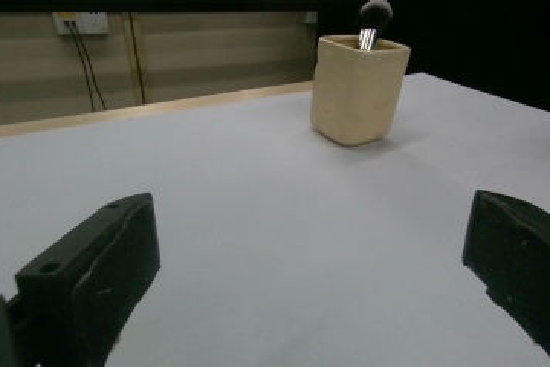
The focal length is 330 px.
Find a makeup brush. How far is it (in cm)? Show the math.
Pixel: (368, 34)
Opposite edges: (361, 25), (385, 25)
Size in pixels = 385 - 361 = 24 px
True size ≈ 2.9 cm
Depth = focal length * true size / size in pixels = 330 * 2.9 / 24 = 39.9 cm
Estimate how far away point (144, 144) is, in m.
0.36
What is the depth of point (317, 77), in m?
0.39
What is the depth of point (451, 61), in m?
1.05
